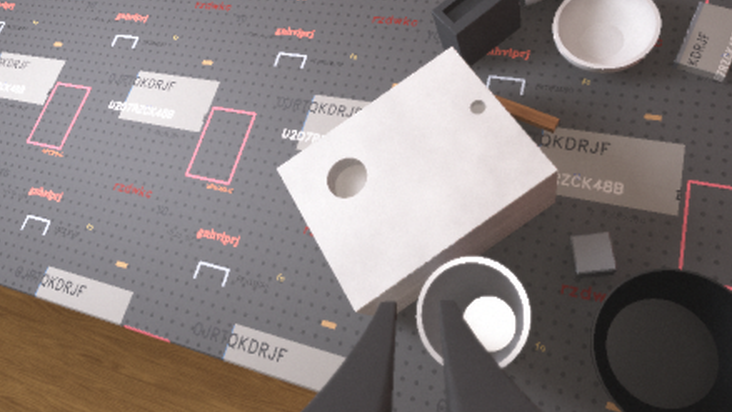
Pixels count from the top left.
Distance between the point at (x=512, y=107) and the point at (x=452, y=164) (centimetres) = 11.3 cm
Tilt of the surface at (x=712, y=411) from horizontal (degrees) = 68 deg
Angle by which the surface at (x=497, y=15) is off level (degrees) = 89 deg
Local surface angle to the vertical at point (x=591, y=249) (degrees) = 90 deg
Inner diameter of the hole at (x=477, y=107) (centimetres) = 1.2 cm
